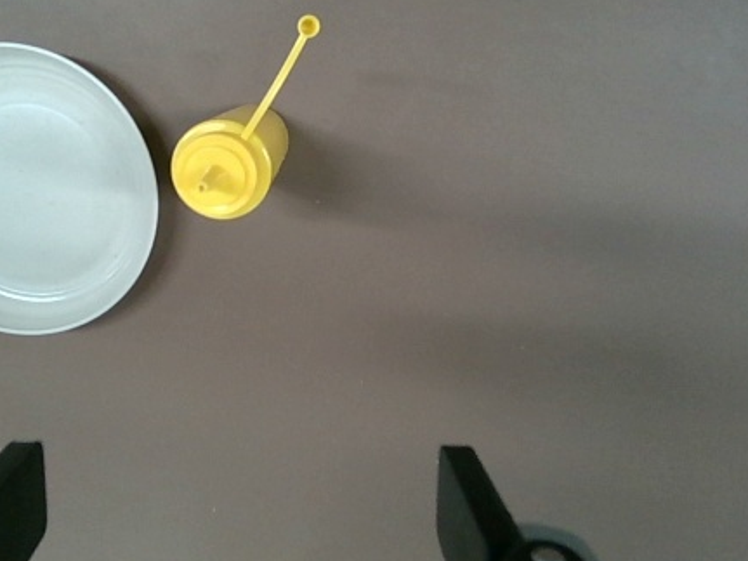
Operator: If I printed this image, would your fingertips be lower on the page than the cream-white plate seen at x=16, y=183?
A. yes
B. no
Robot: A
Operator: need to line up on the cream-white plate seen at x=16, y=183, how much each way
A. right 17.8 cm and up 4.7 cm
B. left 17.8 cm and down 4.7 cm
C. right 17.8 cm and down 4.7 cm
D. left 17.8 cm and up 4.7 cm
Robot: D
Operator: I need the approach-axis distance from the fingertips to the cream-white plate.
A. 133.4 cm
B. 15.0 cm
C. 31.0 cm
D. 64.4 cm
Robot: C
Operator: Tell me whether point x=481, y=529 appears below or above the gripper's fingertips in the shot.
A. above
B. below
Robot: B
